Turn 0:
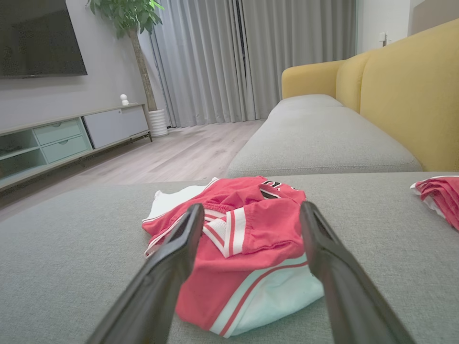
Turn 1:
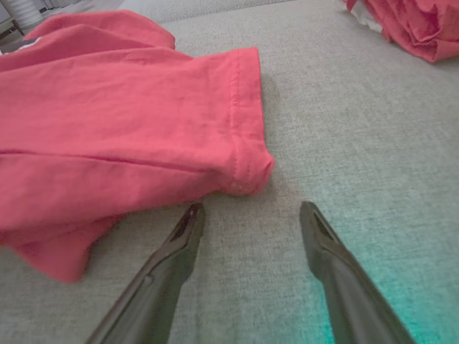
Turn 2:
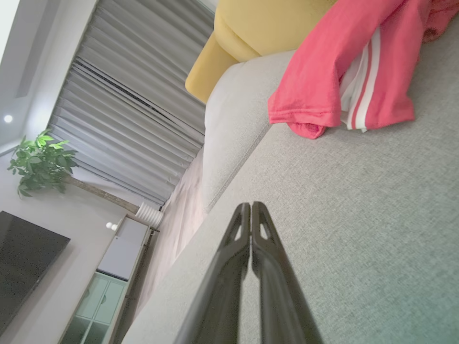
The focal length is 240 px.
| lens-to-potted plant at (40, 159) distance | 2.9 m |
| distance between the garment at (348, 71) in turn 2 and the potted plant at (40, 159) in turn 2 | 3.5 m |
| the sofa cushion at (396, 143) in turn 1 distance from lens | 0.1 m |
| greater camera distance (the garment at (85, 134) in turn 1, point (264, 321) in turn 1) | the garment at (85, 134) in turn 1 |
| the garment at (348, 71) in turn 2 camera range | 0.2 m |
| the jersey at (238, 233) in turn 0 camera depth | 0.2 m |
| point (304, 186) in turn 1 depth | 0.1 m |
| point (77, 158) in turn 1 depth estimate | 0.1 m |
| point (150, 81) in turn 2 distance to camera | 3.5 m |
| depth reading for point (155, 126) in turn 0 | 3.4 m |
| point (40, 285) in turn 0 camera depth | 0.3 m |
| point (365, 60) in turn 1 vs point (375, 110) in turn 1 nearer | point (375, 110) in turn 1 |
